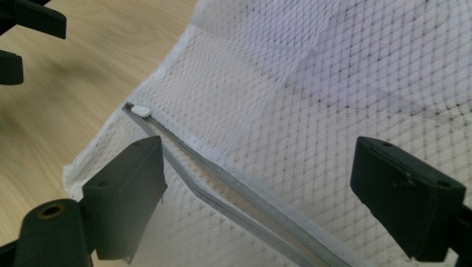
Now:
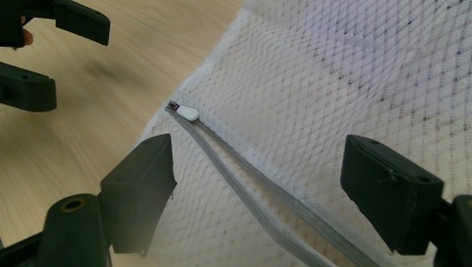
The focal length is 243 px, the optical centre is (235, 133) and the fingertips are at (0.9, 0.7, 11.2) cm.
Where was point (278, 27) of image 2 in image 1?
[219, 38]
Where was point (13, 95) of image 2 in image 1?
out of view
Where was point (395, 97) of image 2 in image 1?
[297, 84]
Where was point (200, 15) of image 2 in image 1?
[157, 30]
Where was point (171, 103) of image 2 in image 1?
[127, 103]
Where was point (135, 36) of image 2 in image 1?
[96, 47]
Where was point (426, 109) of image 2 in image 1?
[320, 93]
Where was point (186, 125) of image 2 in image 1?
[139, 121]
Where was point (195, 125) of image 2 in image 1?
[147, 121]
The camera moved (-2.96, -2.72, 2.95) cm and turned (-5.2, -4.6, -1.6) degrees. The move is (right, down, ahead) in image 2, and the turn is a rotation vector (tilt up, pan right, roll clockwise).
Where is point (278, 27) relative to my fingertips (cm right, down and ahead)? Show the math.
Match in image 1: (219, 38)
Lens distortion: small
With the camera's turn undone = (219, 38) rotated by (5.2, 4.6, 1.6) degrees = (241, 12)
Parallax in x = 241 - 278 = -37 px
Pixels from centre = 241 - 235 = 6 px
Depth = (focal length * move right - pixels from centre * move ahead) / parallax = (243 * (-2.96) - 6 * 2.95) / (-37) = (-719.28 - 17.7) / (-37) = -736.98 / (-37) = 19.9 cm
Right of the camera = (x - centre x) * depth / focal length = (278 - 235) * 19.9 / 243 = 3.5 cm
Down from the camera = (y - centre y) * depth / focal length = (27 - 133) * 19.9 / 243 = -8.7 cm
Offset = (right, down, depth) - fingertips = (3.5, -8.7, 19.9) - (0.9, 0.7, 11.2) = (2.6, -9.4, 8.7) cm
Would closing now pinch that exact spot? no
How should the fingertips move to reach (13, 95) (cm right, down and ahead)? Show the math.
Match in image 1: out of view, so can't triangulate
Depth by eye ≈ 13.3 cm
Right of the camera ≈ -12.3 cm
Down from the camera ≈ -2.1 cm
Offset = (right, down, depth) - fingertips = (-12.3, -2.1, 13.3) - (0.9, 0.7, 11.2) = (-13.2, -2.8, 2.1) cm
Would closing now pinch that exact spot? no
